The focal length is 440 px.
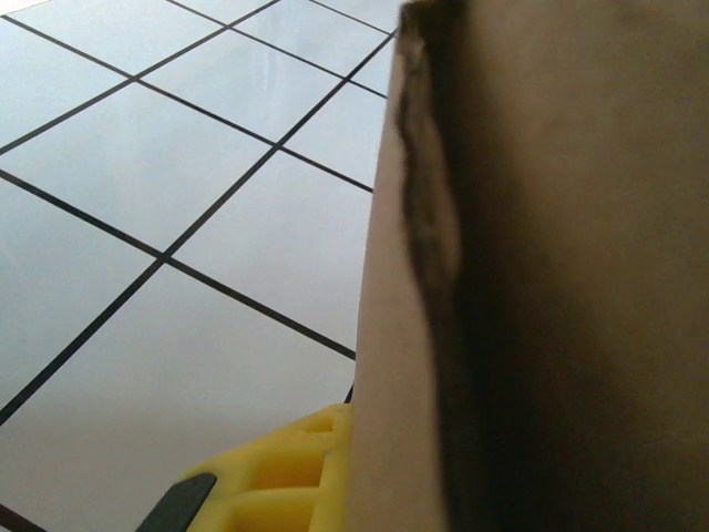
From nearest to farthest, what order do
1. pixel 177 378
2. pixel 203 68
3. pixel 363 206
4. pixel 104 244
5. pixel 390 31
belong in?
1. pixel 177 378
2. pixel 104 244
3. pixel 363 206
4. pixel 203 68
5. pixel 390 31

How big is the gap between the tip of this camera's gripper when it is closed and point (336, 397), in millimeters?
79

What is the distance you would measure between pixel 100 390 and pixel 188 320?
39mm

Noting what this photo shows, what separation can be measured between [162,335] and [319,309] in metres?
0.064

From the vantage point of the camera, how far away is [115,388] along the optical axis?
154mm

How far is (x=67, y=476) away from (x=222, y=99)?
0.218 meters

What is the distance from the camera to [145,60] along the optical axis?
27.8 centimetres

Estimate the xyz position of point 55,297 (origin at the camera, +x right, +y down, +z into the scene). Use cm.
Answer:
(-11.6, 1.1, 17.0)

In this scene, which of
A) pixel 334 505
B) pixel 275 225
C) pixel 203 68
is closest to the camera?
pixel 334 505

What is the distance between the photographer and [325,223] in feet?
0.742

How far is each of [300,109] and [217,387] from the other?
19.1cm

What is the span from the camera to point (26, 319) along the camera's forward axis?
16.2 cm

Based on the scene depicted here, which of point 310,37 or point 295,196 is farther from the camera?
point 310,37

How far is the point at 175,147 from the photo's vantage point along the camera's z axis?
236 millimetres

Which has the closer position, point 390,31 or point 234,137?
point 234,137

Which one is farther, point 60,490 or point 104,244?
point 104,244

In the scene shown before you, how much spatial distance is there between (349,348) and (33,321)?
12.1cm

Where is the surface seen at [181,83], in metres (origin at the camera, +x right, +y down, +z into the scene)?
(-0.107, -0.115, 0.271)

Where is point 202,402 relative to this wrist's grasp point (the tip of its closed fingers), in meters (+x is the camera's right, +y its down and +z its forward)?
(-0.056, 0.014, 0.064)

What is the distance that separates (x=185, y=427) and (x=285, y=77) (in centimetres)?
24.1

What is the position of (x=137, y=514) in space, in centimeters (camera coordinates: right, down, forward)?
(-6.6, 7.6, 13.4)

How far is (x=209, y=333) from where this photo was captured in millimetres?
175

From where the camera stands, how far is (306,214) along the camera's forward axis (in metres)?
0.227

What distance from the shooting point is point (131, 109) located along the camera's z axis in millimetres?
247

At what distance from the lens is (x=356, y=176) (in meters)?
0.254

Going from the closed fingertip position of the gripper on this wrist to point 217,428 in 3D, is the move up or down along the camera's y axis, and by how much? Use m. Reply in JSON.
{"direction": "down", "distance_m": 0.022}

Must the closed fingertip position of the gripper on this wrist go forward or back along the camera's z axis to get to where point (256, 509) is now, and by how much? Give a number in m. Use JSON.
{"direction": "back", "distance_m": 0.036}
